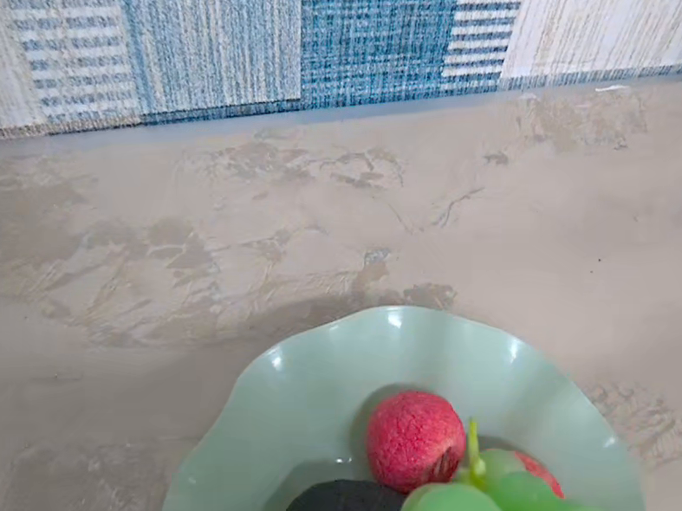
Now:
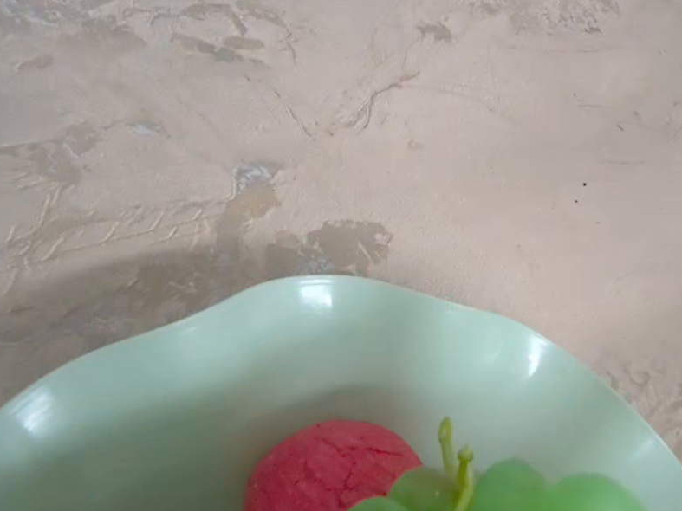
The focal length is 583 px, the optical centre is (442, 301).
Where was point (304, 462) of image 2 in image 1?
[392, 400]
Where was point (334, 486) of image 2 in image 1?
[406, 410]
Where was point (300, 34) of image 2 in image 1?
[406, 168]
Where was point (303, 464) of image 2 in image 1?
[391, 401]
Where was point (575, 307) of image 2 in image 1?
[581, 342]
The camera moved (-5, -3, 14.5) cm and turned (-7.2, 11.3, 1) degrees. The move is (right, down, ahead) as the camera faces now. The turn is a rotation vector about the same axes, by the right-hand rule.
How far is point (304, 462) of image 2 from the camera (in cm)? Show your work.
In image 1: (392, 400)
Lens distortion: small, but non-square pixels can throw off triangulation
Depth ≈ 16.2 cm
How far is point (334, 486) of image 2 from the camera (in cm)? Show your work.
In image 1: (406, 410)
Lens distortion: small, but non-square pixels can throw off triangulation
Depth ≈ 15.6 cm
